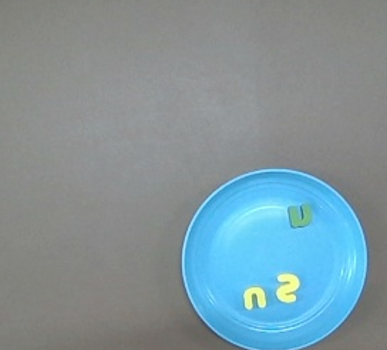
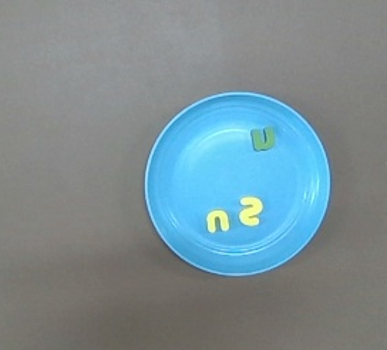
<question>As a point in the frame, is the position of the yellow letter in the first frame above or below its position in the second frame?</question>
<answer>below</answer>
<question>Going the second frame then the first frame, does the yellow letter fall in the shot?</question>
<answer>yes</answer>
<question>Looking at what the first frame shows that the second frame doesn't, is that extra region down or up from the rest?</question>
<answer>up</answer>
